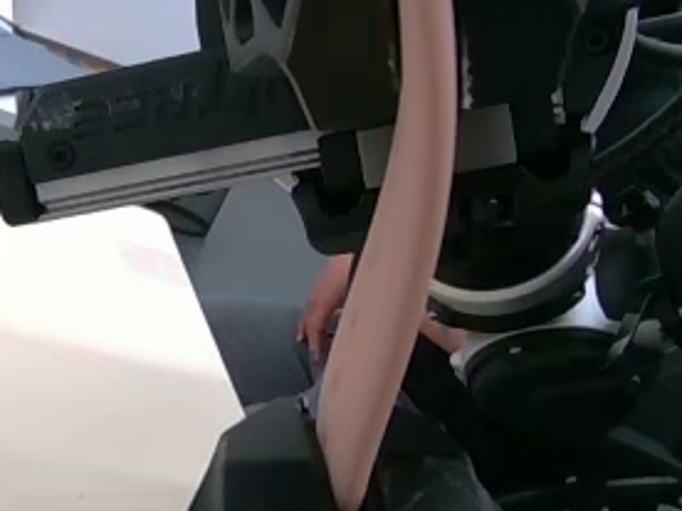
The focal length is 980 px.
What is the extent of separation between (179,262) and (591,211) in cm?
32.6

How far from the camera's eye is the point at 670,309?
1.155 ft

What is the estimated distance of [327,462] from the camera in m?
0.072

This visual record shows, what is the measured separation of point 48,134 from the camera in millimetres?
170

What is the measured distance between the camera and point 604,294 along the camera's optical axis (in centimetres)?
36.4

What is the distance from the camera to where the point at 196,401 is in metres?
0.429

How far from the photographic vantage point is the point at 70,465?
350mm

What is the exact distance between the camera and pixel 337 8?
3.08 inches

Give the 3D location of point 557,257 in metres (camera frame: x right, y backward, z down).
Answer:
(0.071, -0.338, 0.002)

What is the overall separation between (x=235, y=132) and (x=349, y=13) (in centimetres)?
8.1

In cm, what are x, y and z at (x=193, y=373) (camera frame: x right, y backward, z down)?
(-7.1, -45.8, 5.7)

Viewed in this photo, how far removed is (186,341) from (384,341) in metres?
0.431

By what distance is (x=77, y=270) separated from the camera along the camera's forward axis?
52.2 cm

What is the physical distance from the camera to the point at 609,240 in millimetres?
371

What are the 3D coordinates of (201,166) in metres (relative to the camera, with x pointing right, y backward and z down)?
(-0.023, -0.160, -0.014)
